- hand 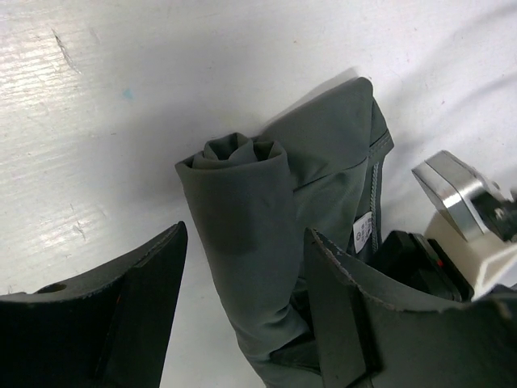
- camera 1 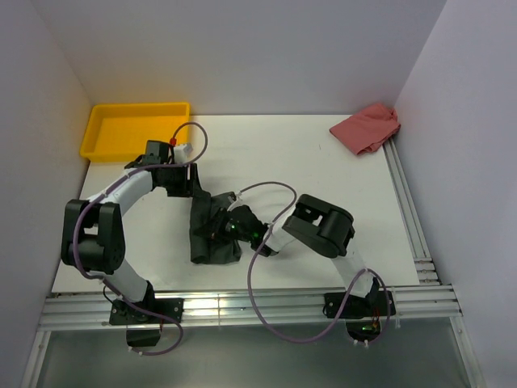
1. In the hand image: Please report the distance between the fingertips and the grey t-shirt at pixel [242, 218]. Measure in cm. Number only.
2.2
